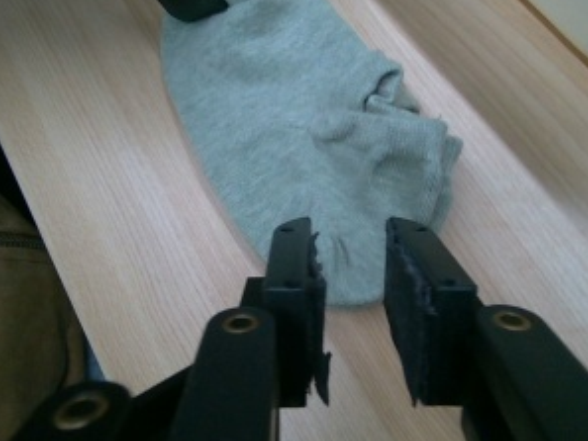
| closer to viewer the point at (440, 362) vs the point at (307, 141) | The point at (440, 362). |
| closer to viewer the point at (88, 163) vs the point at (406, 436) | The point at (406, 436). |
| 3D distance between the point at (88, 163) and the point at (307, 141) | 10 cm. |
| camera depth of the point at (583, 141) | 15 cm. |
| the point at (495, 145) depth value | 16 cm. |
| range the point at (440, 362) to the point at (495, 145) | 11 cm. |
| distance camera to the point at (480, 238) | 15 cm. |
